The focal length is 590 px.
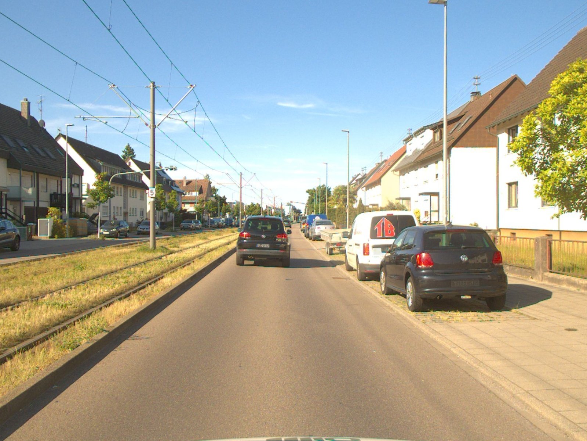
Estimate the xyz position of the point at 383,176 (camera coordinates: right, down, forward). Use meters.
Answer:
(10.68, -4.93, 70.66)

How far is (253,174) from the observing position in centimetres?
7622

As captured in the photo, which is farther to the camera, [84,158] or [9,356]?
[84,158]

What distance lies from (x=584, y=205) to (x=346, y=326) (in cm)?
900

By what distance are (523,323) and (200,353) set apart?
490 centimetres

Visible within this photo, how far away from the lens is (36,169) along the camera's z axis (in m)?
52.5

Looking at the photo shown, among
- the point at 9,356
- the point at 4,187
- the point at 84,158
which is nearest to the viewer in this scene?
the point at 9,356

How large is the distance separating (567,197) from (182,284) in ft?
28.6

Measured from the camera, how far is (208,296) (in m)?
12.2

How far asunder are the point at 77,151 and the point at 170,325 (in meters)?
70.4

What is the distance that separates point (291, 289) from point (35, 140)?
54.2 meters

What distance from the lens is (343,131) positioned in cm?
5089

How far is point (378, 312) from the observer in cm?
1059

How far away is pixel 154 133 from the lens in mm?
26095

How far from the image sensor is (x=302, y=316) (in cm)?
990

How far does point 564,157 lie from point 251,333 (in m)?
9.30

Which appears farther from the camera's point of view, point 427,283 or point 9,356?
point 427,283

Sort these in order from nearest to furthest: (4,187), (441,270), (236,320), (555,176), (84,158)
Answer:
1. (236,320)
2. (441,270)
3. (555,176)
4. (4,187)
5. (84,158)

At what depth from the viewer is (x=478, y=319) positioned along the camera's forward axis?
9.53m

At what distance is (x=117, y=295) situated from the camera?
460 inches

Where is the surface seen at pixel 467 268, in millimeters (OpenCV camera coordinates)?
(2940, 776, 10041)

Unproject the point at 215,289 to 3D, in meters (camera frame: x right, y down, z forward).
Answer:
(-1.74, 1.48, 13.27)

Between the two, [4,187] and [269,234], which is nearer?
[269,234]
